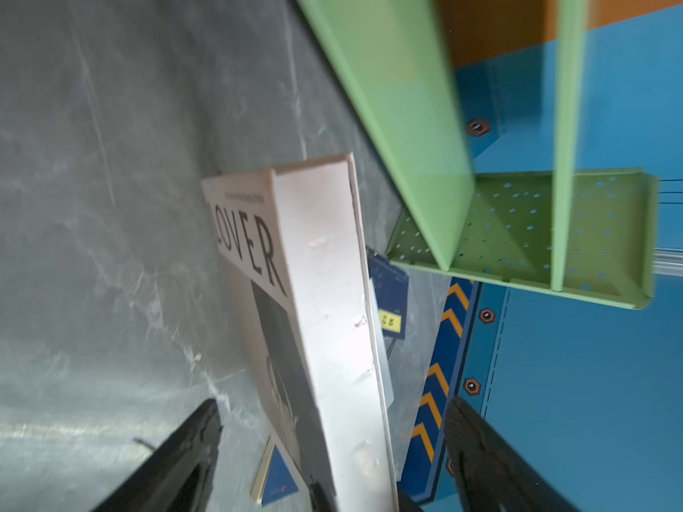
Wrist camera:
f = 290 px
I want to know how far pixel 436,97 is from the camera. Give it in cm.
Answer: Roughly 37.0cm.
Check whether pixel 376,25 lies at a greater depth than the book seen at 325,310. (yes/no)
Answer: Yes
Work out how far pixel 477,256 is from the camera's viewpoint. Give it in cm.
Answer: 48.3cm from the camera.
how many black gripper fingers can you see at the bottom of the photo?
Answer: two
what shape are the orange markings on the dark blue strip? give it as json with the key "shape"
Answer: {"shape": "chevron"}
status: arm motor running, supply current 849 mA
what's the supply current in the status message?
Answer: the supply current is 849 mA.
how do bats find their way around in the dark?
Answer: most bats use echolocation, making calls and listening for the echoes.
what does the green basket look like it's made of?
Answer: plastic
